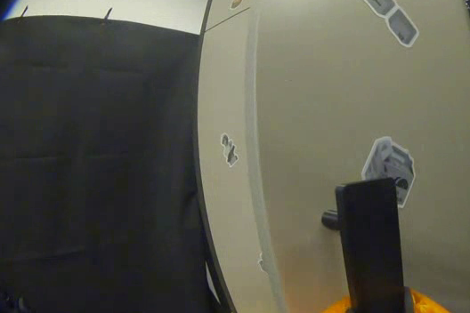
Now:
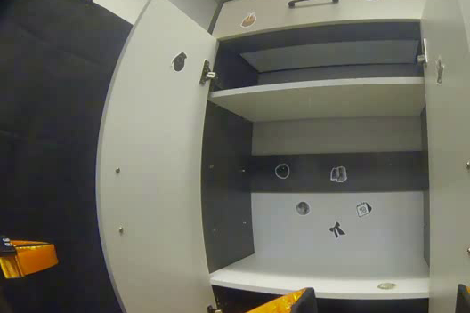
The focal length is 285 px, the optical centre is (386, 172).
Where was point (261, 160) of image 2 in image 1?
hidden
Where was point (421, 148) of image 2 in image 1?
out of view
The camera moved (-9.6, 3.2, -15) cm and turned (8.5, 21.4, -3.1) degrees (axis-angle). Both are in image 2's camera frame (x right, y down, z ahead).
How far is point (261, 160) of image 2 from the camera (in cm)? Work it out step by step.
Same point in image 1: hidden, so can't triangulate
Depth by eye ≈ 71.5 cm
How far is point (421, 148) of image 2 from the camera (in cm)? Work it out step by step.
Same point in image 1: out of view, so can't triangulate
Depth by eye ≈ 75.9 cm
